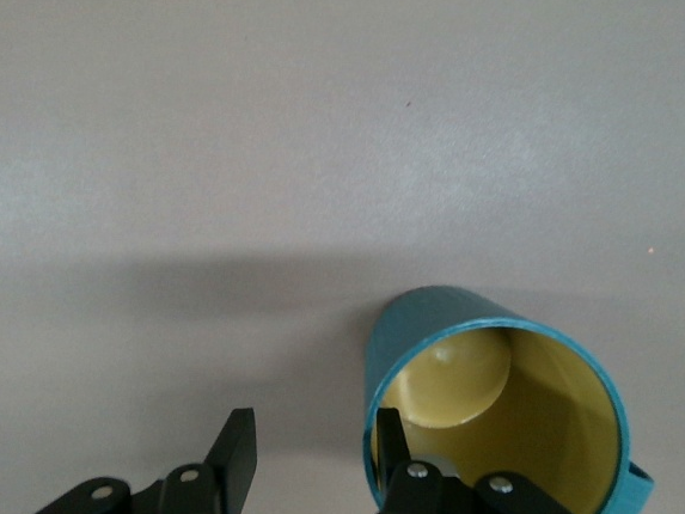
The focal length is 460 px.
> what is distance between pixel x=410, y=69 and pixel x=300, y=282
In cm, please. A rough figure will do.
Straight line: 11 cm.
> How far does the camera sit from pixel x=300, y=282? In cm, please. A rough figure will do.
The camera is 22 cm from pixel x=300, y=282.
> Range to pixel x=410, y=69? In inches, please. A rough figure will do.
I'd estimate 8 in.
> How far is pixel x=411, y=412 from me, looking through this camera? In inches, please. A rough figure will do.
It's roughly 9 in from the lens.
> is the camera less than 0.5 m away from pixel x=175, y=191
yes
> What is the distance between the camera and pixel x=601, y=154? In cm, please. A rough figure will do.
Maybe 21 cm.
